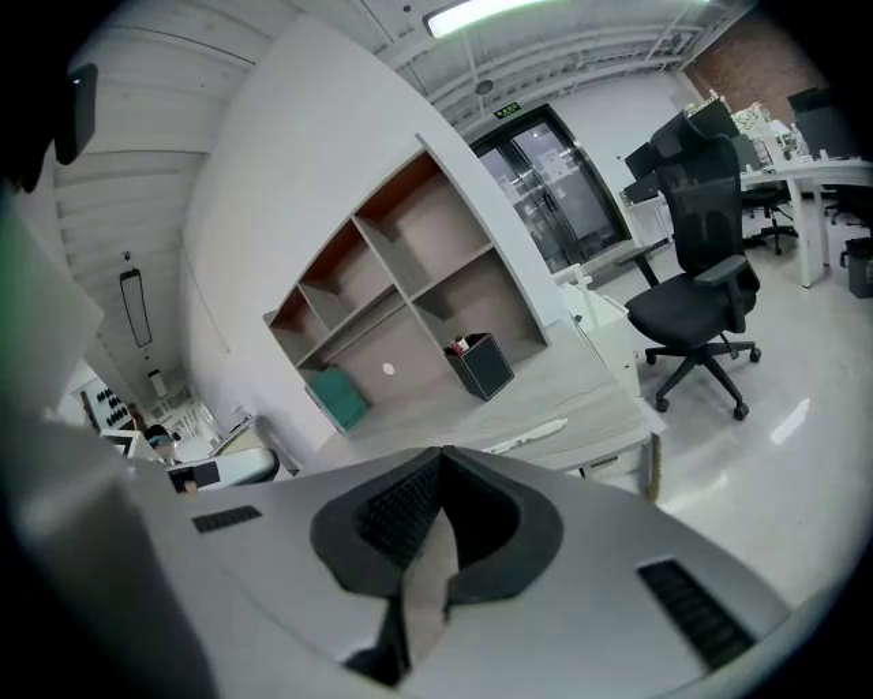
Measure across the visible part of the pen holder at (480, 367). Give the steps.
True size ≈ 13.6 cm
Opposite edges: (463, 337), (498, 391)
Apparent size = √((498 - 463)² + (391 - 337)²) = 64 px
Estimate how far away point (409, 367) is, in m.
0.752
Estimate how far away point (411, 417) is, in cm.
56.0
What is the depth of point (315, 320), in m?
0.787
